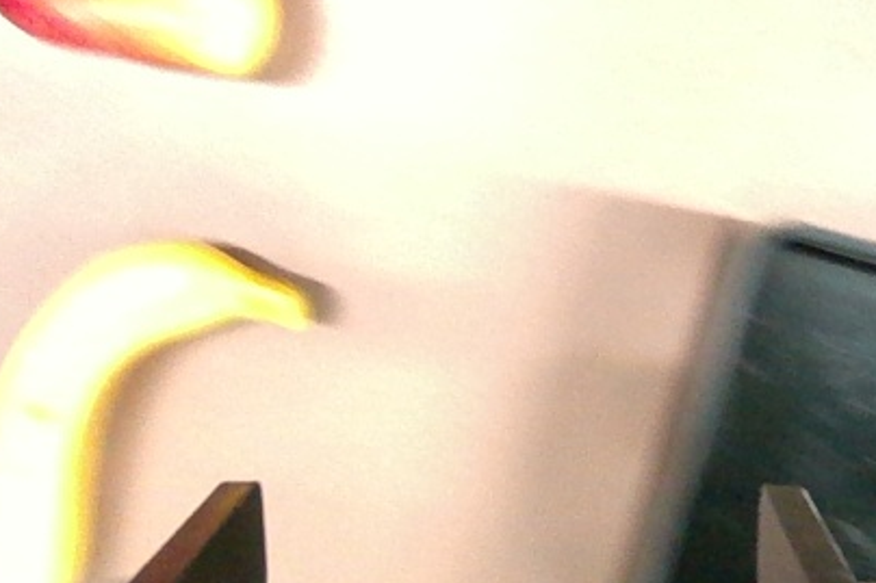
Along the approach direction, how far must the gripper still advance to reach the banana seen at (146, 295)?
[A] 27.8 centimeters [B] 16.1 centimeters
[B]
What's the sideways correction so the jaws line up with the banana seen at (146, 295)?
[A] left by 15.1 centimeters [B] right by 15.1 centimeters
[A]
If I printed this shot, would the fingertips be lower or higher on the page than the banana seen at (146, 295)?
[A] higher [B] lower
[B]
